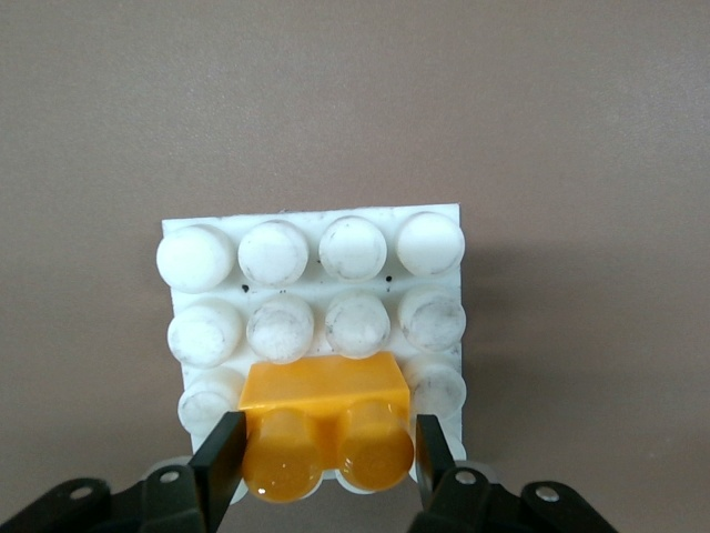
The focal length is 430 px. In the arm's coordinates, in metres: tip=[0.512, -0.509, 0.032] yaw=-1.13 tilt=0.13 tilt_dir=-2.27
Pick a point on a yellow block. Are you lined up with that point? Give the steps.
Yellow block: pixel (322, 394)
Where the gripper would land: (331, 434)
Gap right in the image ≈ -0.003 m
Gap up in the image ≈ 0.018 m
Image right, in the arm's axes = (cos(yaw), sin(yaw)) = (cos(-1.13), sin(-1.13)) = (0.427, -0.904)
Image up, in the arm's axes = (-sin(yaw), cos(yaw)) = (0.904, 0.427)
Move = gap right × image right + gap up × image up = -0.003 × (0.427, -0.904) + 0.018 × (0.904, 0.427) = (0.015, 0.010) m
New position = tip + move = (0.512, -0.509) + (0.015, 0.010) = (0.527, -0.499) m
Length of the move = √(0.015² + 0.010²) = 0.018 m
Lined up (within 0.02 m)? 0.018 < 0.02, so yes
